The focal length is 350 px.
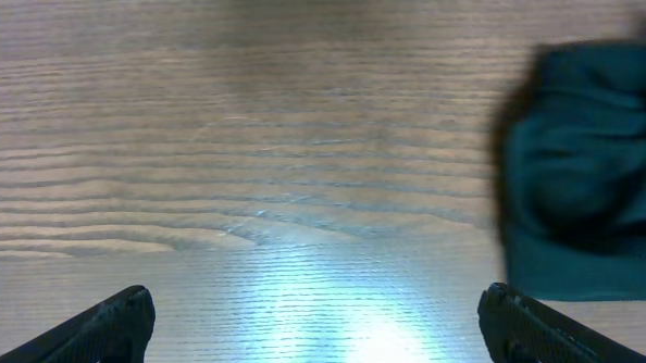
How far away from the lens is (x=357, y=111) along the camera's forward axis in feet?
0.822

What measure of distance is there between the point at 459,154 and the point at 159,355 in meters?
0.268

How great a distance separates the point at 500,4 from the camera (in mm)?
246

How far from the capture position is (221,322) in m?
0.262

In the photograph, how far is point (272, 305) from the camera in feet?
0.858

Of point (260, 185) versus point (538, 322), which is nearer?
point (538, 322)

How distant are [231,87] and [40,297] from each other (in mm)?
210

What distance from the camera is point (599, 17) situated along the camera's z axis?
24.8cm

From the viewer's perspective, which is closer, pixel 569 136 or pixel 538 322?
pixel 538 322

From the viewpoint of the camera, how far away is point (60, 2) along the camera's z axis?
240 millimetres

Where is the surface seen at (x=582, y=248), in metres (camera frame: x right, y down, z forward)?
(0.191, 0.049, 0.260)

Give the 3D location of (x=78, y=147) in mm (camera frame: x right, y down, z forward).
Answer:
(-175, -25, 249)

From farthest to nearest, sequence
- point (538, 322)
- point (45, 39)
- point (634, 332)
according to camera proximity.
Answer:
1. point (634, 332)
2. point (45, 39)
3. point (538, 322)

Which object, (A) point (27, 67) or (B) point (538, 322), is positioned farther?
(A) point (27, 67)

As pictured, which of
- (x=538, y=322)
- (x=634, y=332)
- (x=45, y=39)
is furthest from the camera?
(x=634, y=332)

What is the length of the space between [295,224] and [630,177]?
0.809 ft

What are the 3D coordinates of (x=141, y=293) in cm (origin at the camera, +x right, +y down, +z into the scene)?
(-4.7, 2.9, 9.0)

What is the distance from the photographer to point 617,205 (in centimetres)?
25.9

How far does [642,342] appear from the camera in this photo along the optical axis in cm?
27.0

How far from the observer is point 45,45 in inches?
9.54

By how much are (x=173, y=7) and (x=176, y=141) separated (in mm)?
94

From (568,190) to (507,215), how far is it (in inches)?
1.89

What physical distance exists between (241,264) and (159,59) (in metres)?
0.158
